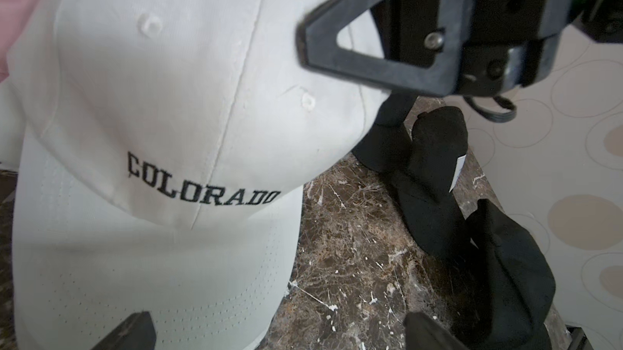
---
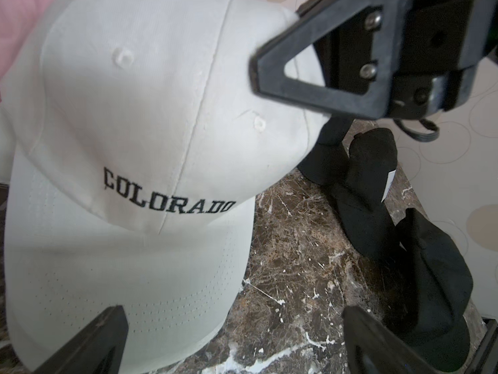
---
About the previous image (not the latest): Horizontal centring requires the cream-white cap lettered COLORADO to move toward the right.
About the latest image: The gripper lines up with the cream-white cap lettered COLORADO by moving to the left.
